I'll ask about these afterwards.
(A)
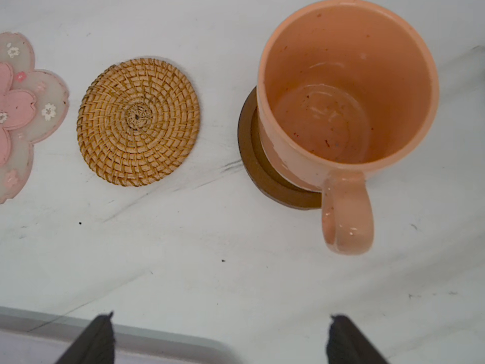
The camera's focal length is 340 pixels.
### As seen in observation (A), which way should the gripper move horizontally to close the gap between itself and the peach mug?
right

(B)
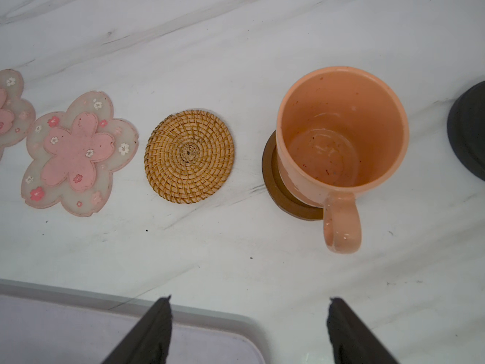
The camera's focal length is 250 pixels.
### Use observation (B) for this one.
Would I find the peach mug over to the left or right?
right

